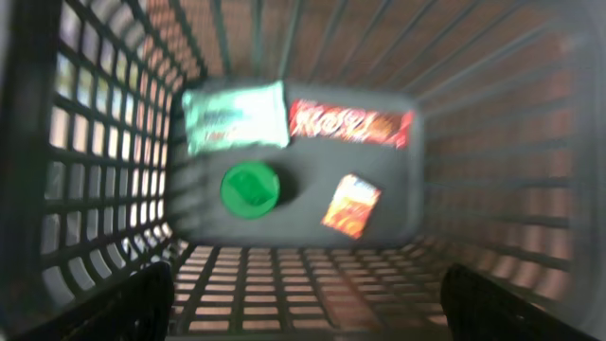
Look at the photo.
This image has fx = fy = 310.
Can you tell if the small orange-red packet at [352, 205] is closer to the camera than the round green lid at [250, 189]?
No
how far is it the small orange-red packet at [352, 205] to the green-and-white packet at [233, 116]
7.7 in
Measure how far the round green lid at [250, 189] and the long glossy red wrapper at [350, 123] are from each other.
7.0 in
